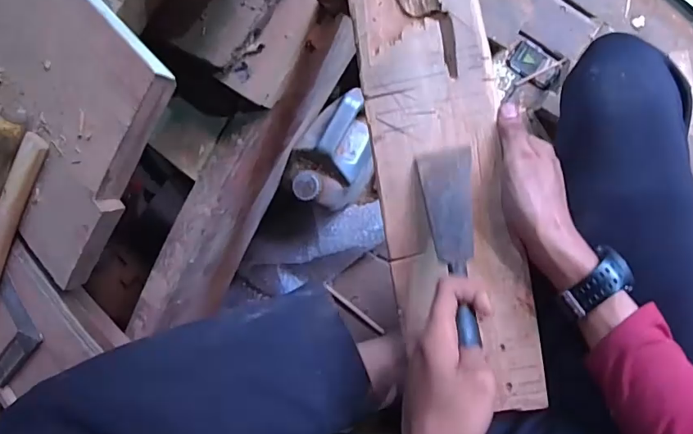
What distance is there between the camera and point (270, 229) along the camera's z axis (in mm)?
1058

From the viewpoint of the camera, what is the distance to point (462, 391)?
316 mm

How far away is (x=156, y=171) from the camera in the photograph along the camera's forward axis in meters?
1.10

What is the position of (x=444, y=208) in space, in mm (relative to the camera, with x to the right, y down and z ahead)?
(78, -7, 398)

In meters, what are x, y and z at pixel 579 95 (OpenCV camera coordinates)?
(0.203, -0.111, 0.405)

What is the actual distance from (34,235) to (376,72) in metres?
0.35

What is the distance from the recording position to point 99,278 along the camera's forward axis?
3.701 ft

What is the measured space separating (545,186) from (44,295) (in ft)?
1.51

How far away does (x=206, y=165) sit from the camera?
1.960 feet

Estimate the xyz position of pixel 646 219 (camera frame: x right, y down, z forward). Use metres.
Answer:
(0.241, 0.000, 0.357)

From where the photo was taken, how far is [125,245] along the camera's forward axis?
1.11m

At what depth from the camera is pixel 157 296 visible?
2.059ft

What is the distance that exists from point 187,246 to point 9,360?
0.874 ft

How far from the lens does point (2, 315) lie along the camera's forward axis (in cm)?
42.9

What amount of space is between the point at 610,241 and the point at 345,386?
0.862 ft

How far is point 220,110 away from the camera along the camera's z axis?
584 millimetres
